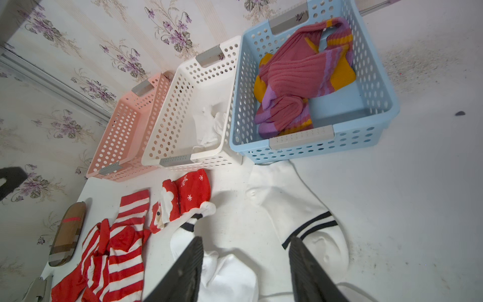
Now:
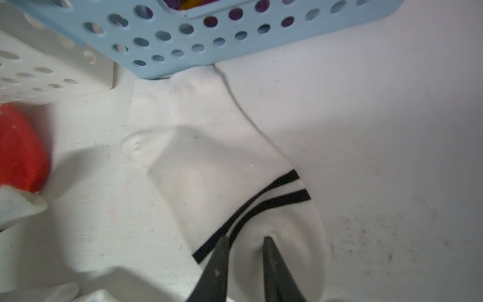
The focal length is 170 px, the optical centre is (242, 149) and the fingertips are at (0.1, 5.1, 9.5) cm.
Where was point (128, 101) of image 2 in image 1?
[247, 172]
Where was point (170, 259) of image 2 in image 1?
[261, 248]
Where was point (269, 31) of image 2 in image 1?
[313, 151]
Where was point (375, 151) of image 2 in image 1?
[368, 210]
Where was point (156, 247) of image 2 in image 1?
[255, 241]
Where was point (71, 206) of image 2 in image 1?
[217, 216]
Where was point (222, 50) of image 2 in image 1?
[292, 156]
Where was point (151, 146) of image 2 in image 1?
[259, 194]
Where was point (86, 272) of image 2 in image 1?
[222, 248]
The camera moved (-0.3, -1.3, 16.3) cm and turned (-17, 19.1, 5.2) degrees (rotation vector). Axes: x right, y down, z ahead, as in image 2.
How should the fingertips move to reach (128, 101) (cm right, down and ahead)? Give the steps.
In image 1: (247, 172)
Lens distortion: small
Without the rotation = (247, 172) rotated by (17, -19.1, -5.2) degrees = (188, 123)
Disparity in x = 188 − 128 = 60 px
Pixels from centre = 188 − 242 = -54 px
Depth = (focal length × move right − pixels from centre × move ahead) ÷ disparity = (170 × (-0.3) − (-54) × 16.3) ÷ 60 = (-51 − (-880.2)) ÷ 60 = 829.2 ÷ 60 = 13.8 cm
Right of the camera ≈ -9.4 cm
Down from the camera ≈ -3.7 cm
Offset = (right, down, depth) − fingertips = (-9.4, -3.7, 13.8) − (0.1, 5.1, 9.5) = (-9.5, -8.8, 4.3) cm
Is that point where the fingertips would close? no
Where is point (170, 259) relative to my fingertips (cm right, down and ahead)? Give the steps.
In image 1: (261, 248)
Lens distortion: small
Without the rotation = (261, 248) rotated by (17, -19.1, -5.2) degrees = (210, 190)
Disparity in y = 190 − 259 = -69 px
Pixels from centre = 190 − 149 = 41 px
Depth = (focal length × move down − pixels from centre × move ahead) ÷ disparity = (170 × (-1.3) − 41 × 16.3) ÷ (-69) = (-221 − 668.3) ÷ (-69) = -889.3 ÷ (-69) = 12.9 cm
Right of the camera ≈ -5.5 cm
Down from the camera ≈ 7.8 cm
Offset = (right, down, depth) − fingertips = (-5.5, 7.8, 12.9) − (0.1, 5.1, 9.5) = (-5.6, 2.7, 3.4) cm
Is that point where the fingertips would close? no
